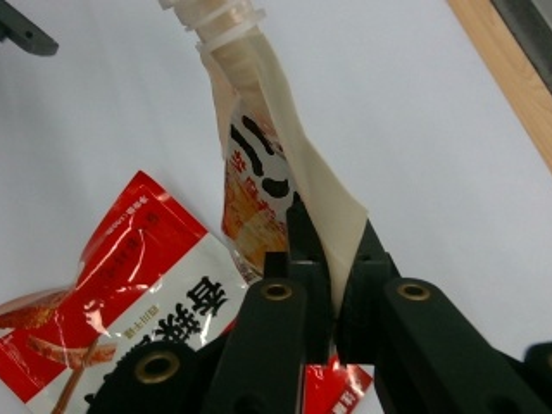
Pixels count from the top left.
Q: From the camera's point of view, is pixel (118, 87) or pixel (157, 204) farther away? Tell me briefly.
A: Measured from the camera, the farther of pixel (157, 204) and pixel (118, 87) is pixel (118, 87).
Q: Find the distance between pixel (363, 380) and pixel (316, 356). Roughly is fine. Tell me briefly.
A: A string stretched from pixel (363, 380) to pixel (316, 356) would measure 8 in.
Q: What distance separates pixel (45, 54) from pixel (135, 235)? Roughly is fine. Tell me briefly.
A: The real-world distance between pixel (45, 54) and pixel (135, 235) is approximately 5 in.
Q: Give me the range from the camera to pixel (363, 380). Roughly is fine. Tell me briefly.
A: The range from the camera to pixel (363, 380) is 10 in.
